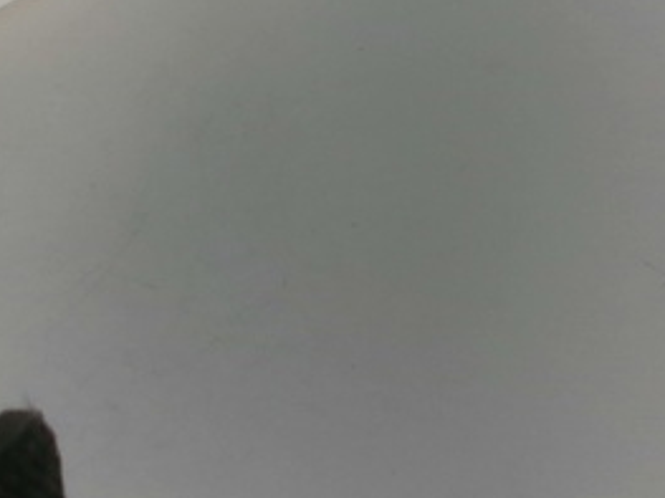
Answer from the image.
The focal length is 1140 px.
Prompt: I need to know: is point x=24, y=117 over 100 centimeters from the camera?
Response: No

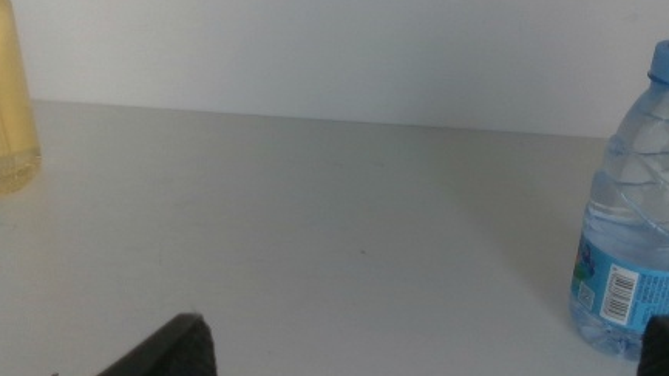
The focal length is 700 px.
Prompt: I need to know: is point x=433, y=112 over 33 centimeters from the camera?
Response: Yes

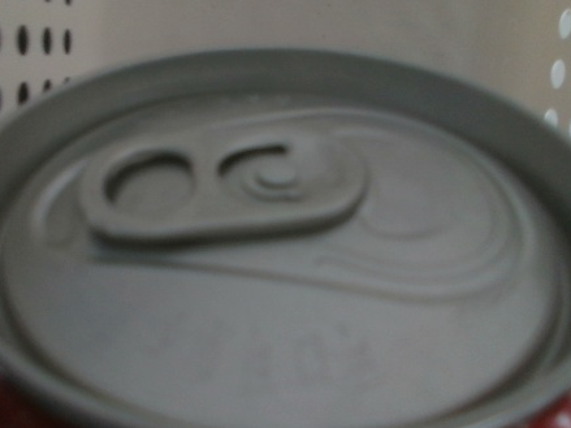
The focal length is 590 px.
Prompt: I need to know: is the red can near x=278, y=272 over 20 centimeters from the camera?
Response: No

